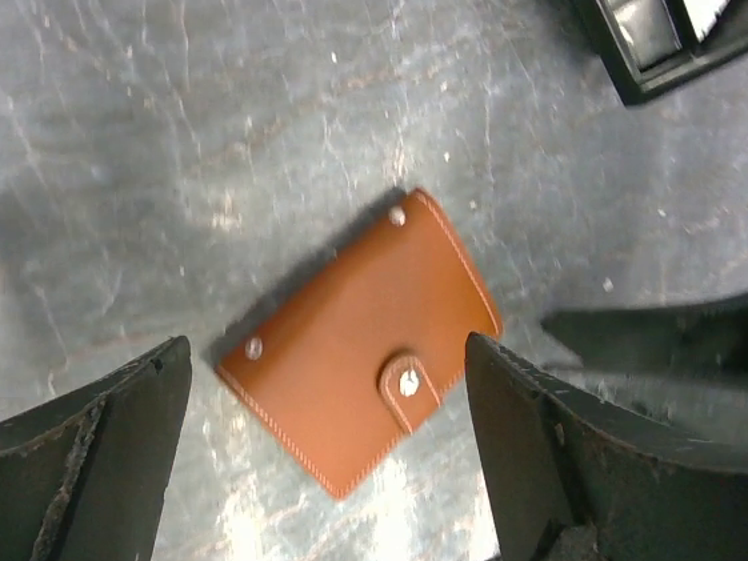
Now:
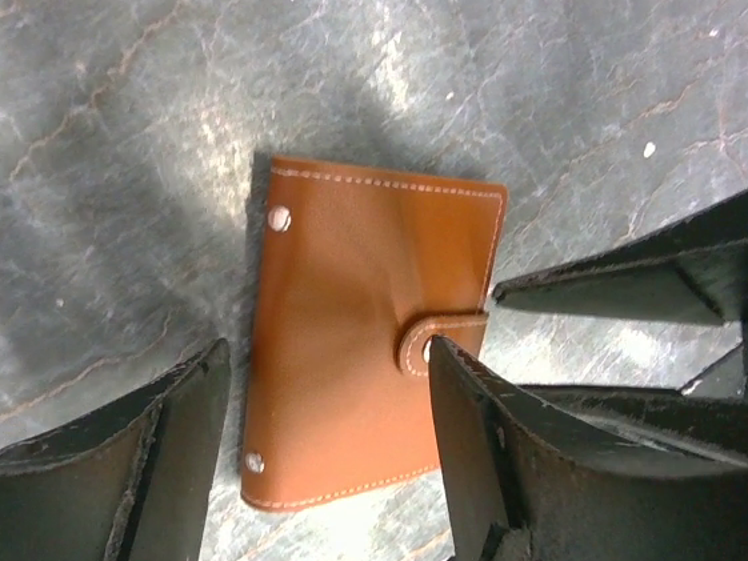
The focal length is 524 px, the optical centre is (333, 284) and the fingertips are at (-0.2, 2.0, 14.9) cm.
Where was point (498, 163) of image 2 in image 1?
[496, 262]
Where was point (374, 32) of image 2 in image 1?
[432, 150]
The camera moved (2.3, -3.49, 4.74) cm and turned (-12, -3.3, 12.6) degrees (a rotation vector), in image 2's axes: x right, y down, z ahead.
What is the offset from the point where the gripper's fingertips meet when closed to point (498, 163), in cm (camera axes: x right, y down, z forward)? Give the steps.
In image 1: (496, 262)
Lens distortion: small
With the camera's turn undone = (496, 262) rotated by (12, 3.3, -12.6) degrees = (515, 107)
Shift in y = 107 − 163 = -56 px
Pixels from centre = 107 − 284 = -177 px
Depth = (focal length × move down − pixels from centre × move ahead) / shift = (524 × (-3.49) − (-177) × 4.74) / (-56) = (-1828.76 − (-838.98)) / (-56) = -989.78 / (-56) = 17.7 cm
Right of the camera = (x − centre x) × depth / focal length = (498 − 333) × 17.7 / 524 = 5.6 cm
Down from the camera = (y − centre y) × depth / focal length = (163 − 284) × 17.7 / 524 = -4.1 cm
From the fingertips = (right, down, depth) − fingertips = (5.6, -4.1, 17.7) − (-0.2, 2.0, 14.9) = (5.8, -6.1, 2.8) cm
Between the fingers? no
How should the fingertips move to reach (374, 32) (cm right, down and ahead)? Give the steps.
In image 1: (432, 150)
Lens distortion: small
With the camera's turn undone = (432, 150) rotated by (12, 3.3, -12.6) degrees = (426, -2)
Shift in x = 426 − 374 = 52 px
Pixels from centre = 426 − 333 = 93 px
Depth = (focal length × move right − pixels from centre × move ahead) / shift = (524 × 2.3 − 93 × 4.74) / 52 = (1205.2 − 440.82) / 52 = 764.38 / 52 = 14.7 cm
Right of the camera = (x − centre x) × depth / focal length = (374 − 333) × 14.7 / 524 = 1.2 cm
Down from the camera = (y − centre y) × depth / focal length = (32 − 284) × 14.7 / 524 = -7.1 cm
From the fingertips = (right, down, depth) − fingertips = (1.2, -7.1, 14.7) − (-0.2, 2.0, 14.9) = (1.4, -9.1, -0.2) cm
Between the fingers? no
